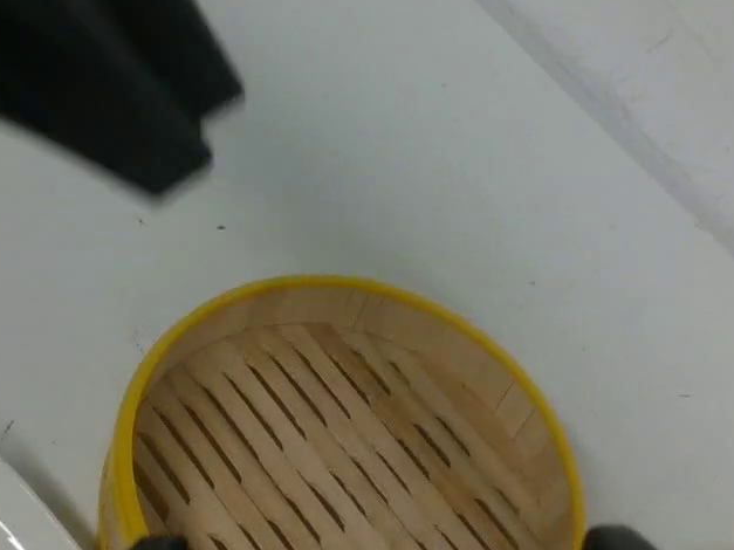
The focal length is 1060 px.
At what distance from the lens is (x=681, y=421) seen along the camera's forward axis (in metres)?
0.646

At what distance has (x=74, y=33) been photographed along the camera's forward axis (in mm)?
249

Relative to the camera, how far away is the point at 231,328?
54.5cm

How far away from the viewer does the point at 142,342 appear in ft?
1.879

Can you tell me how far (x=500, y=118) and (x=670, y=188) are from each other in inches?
5.36

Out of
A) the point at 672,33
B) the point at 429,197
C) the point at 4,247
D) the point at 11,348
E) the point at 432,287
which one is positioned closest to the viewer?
the point at 11,348

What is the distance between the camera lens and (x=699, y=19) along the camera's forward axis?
752mm

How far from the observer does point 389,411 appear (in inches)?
21.87

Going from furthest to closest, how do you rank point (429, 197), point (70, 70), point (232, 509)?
point (429, 197) → point (232, 509) → point (70, 70)

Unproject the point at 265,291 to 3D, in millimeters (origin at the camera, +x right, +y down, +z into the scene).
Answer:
(-52, 9, 542)

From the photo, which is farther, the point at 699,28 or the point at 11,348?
the point at 699,28

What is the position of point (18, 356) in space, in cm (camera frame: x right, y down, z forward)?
(-18.1, 4.2, 54.5)

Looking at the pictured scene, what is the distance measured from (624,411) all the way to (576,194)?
0.186 meters

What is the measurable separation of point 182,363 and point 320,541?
11.3 centimetres

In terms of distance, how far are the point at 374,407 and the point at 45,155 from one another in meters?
0.260

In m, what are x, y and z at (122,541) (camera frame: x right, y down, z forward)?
(-0.102, 0.111, 0.435)

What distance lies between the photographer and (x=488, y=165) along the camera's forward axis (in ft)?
2.476

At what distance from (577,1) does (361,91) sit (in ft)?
0.626

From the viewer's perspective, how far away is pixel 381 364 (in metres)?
0.574

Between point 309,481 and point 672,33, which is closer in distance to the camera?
point 309,481

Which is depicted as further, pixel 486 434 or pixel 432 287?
pixel 432 287

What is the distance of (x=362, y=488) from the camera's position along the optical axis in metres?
0.519

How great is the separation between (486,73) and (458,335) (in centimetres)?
33.1
